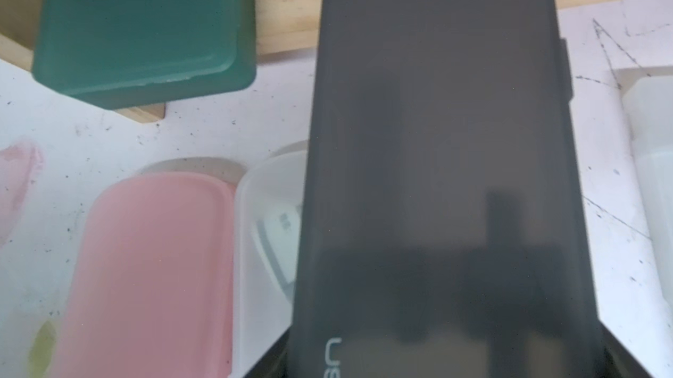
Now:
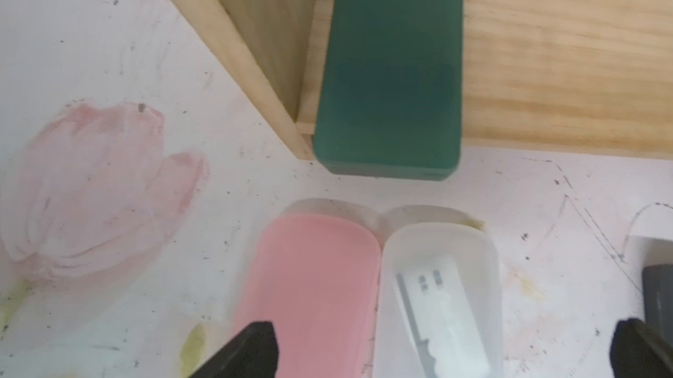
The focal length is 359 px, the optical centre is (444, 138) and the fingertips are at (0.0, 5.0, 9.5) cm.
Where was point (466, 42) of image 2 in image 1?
out of view
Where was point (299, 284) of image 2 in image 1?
[139, 253]
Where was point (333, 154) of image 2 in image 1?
[65, 81]
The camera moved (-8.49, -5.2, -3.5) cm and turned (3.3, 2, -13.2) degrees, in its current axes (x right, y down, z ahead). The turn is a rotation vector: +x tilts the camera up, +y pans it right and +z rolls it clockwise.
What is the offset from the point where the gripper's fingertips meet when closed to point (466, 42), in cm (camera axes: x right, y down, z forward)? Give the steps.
Match in image 1: out of view, so can't triangulate
Depth by eye ≈ 21.8 cm
Right of the camera ≈ 1.3 cm
Down from the camera ≈ -5.4 cm
From the fingertips = (right, down, depth) - fingertips = (1.3, -5.4, 21.8) - (0.0, 5.0, 9.5) = (1.3, -10.4, 12.3) cm
Between the fingers? no
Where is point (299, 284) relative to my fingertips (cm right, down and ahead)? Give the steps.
Match in image 1: (139, 253)
Lens distortion: small
Corrected for the turn = (139, 253) rotated by (-3.3, -2, 13.2) degrees = (90, 202)
Shift in x = 90 - 299 = -209 px
Pixels from centre = 90 - 444 = -354 px
Depth = (focal length * move right - pixels from centre * move ahead) / shift = (359 * (-8.49) - (-354) * (-3.5)) / (-209) = (-3047.91 - 1239) / (-209) = -4286.91 / (-209) = 20.5 cm
Right of the camera ≈ -8.3 cm
Down from the camera ≈ 7.9 cm
From the fingertips = (right, down, depth) - fingertips = (-8.3, 7.9, 20.5) - (0.0, 5.0, 9.5) = (-8.3, 2.9, 11.0) cm
Between the fingers? no
